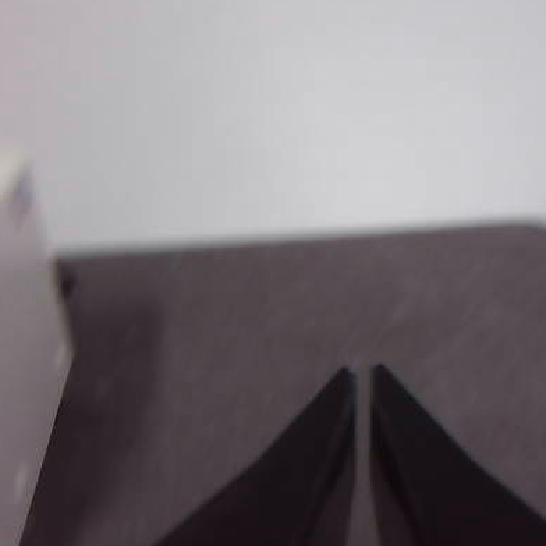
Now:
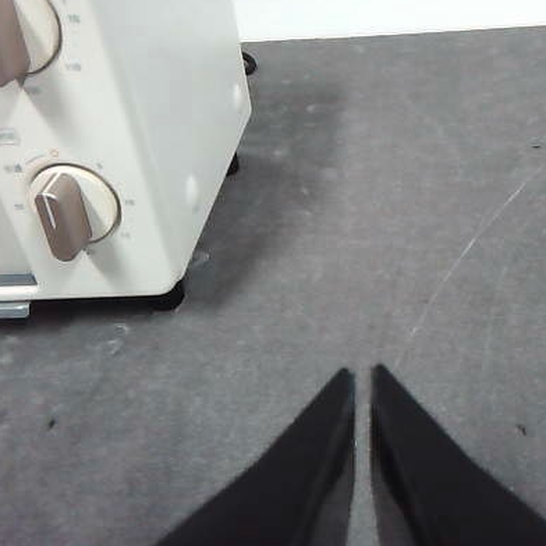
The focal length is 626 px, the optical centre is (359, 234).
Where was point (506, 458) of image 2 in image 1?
out of view
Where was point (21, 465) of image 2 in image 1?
out of view
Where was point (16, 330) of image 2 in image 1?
out of view
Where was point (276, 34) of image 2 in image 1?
[96, 239]
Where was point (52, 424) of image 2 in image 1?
out of view
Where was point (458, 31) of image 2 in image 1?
[267, 234]
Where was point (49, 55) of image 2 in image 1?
out of view
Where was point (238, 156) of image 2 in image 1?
[59, 395]
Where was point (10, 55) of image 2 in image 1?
out of view
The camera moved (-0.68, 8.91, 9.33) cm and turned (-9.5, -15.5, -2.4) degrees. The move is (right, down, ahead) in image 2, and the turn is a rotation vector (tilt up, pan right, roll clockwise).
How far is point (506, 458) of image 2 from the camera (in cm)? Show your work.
In image 1: out of view, so can't triangulate
Estimated depth ≈ 23.8 cm
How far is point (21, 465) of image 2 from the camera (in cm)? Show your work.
In image 1: out of view, so can't triangulate
Estimated depth ≈ 24.9 cm
